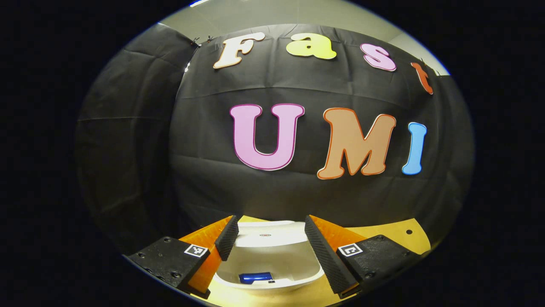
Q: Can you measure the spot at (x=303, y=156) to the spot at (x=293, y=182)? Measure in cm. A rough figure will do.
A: 12
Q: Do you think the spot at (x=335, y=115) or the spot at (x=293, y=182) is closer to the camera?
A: spot at (x=335, y=115)
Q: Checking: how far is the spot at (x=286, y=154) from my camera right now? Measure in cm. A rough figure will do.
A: 50
